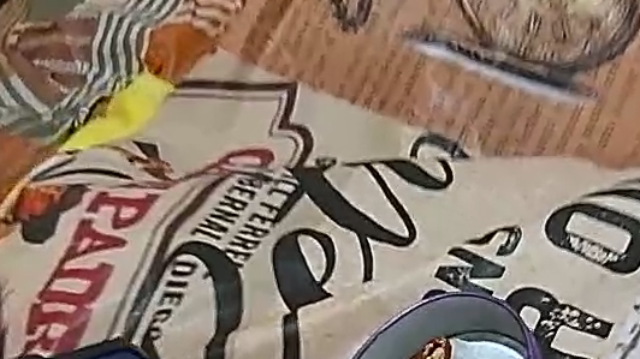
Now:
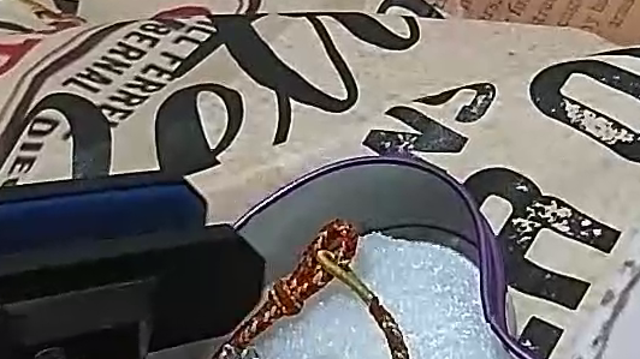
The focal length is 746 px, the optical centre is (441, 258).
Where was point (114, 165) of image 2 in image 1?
[246, 299]
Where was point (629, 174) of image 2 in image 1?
[617, 284]
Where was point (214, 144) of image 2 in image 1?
[320, 280]
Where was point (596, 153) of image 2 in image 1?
[593, 271]
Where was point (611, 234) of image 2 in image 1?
[607, 326]
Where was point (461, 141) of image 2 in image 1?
[501, 269]
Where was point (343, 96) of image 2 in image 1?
[406, 234]
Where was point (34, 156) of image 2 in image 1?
[181, 292]
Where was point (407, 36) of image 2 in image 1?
[443, 178]
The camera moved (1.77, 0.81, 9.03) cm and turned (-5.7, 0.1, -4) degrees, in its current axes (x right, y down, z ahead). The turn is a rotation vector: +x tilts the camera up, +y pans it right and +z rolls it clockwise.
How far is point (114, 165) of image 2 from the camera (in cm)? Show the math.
Match in image 1: (246, 299)
Lens distortion: too large to triangulate
Depth by eye ~ 20.6 cm
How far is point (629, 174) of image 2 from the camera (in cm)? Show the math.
Match in image 1: (617, 284)
Lens distortion: small
Corrected for the turn = (617, 284) rotated by (5.7, -0.1, 4) degrees = (616, 222)
Disparity in y = 222 - 174 = 48 px
Pixels from centre = 222 - 258 = -36 px
Depth = (focal length * move down - pixels from centre * move ahead) / disparity = (746 * 0.81 - (-36) * 9.03) / 48 = (604.26 - (-325.08)) / 48 = 929.34 / 48 = 19.4 cm
